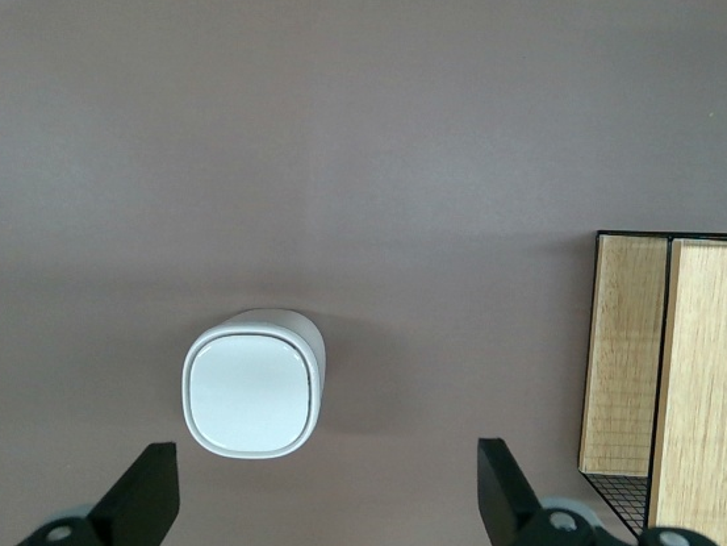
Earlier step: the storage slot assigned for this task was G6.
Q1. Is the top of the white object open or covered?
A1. Covered

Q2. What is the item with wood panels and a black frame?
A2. A wire basket or holder

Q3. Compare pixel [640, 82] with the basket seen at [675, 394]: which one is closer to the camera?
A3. the basket seen at [675, 394]

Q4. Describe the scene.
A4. A white rounded-square container sits on a plain grayish-brown surface, between and beyond two dark gripper fingers. To the right is part of a black wire-framed holder with light wood panels.

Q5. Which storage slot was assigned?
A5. G6

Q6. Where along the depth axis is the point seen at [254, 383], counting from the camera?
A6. 0.489 m

